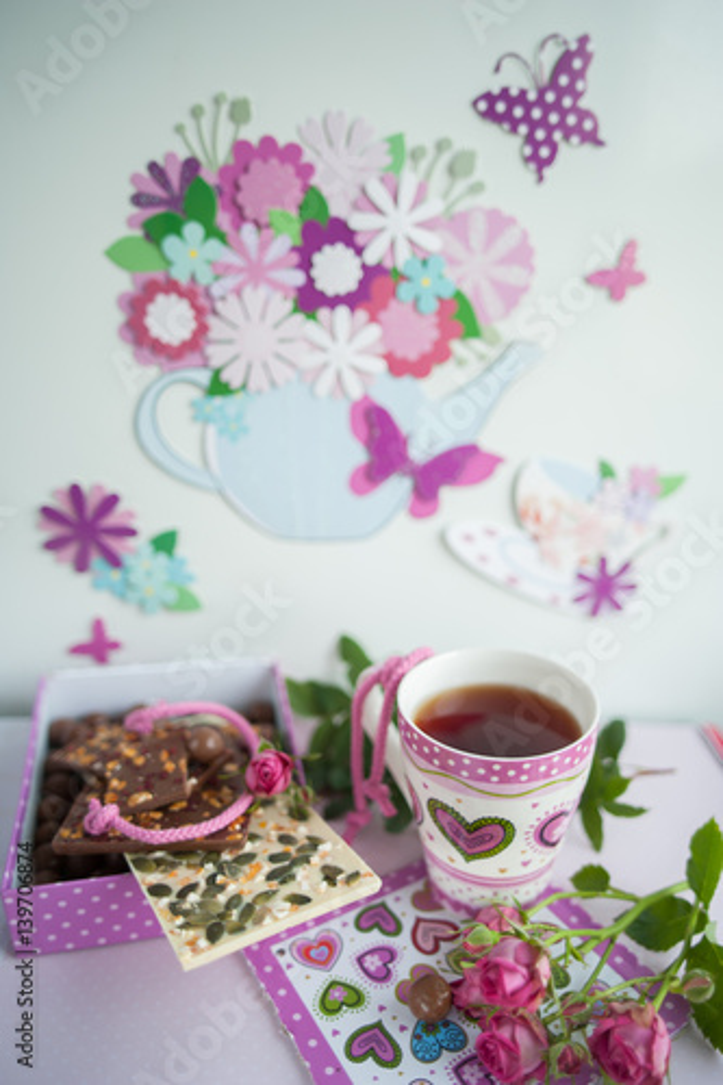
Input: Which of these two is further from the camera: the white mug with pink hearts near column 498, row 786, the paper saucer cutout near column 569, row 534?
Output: paper saucer cutout
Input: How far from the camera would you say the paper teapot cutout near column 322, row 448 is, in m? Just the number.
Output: 0.686
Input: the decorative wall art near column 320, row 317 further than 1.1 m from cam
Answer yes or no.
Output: No
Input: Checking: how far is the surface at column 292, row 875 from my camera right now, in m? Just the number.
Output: 0.560
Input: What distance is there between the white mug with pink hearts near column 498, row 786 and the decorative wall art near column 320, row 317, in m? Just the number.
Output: 0.282
